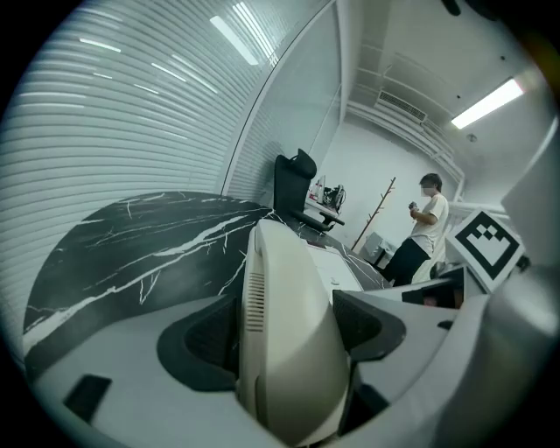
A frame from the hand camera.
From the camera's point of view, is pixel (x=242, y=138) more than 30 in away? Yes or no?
no
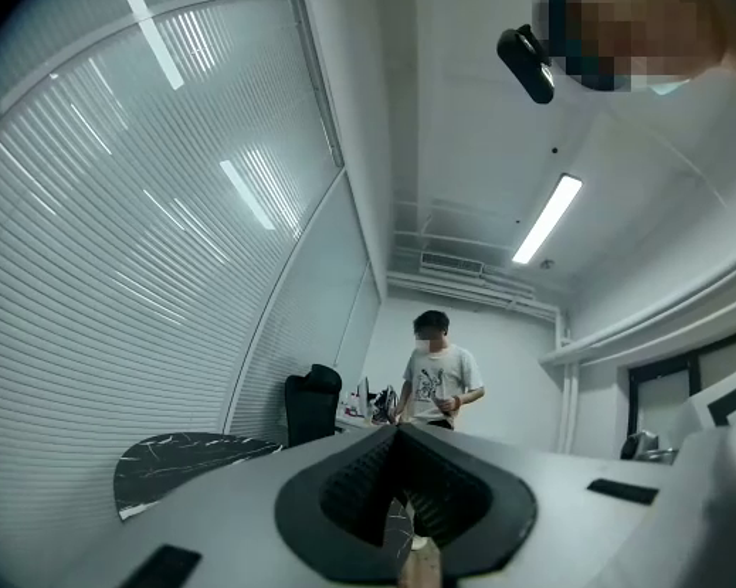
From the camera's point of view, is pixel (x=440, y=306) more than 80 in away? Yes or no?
yes
